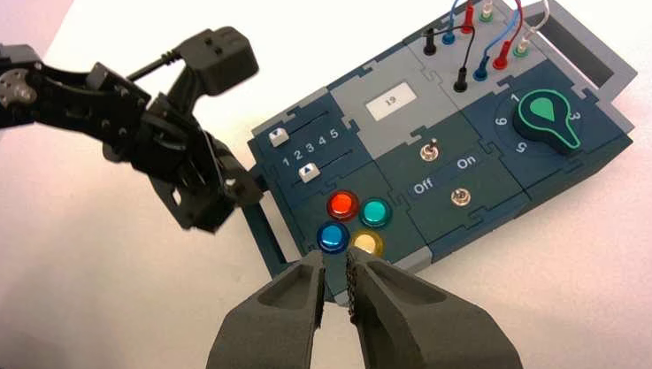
Please give distance of the knob at (546, 118) from the spot at pixel (330, 329). [cm]
30.4 centimetres
Please estimate how far the spot at pixel (358, 172) lies from the spot at pixel (115, 7). [cm]
63.5 centimetres
How far off is the knob at (546, 118) from whoever took this picture, in cm?
34.2 centimetres
Compute the norm of the vector from the spot at pixel (118, 300) to the spot at pixel (462, 272). [cm]
44.5 centimetres
Tell me how far into the scene the spot at pixel (118, 300) sits, measured from the camera. [cm]
49.9 centimetres
Of the two, the spot at pixel (330, 329) and the spot at pixel (618, 123), which one is farther back?
The spot at pixel (330, 329)
Let me know the depth of the spot at pixel (357, 112). [cm]
40.6 centimetres
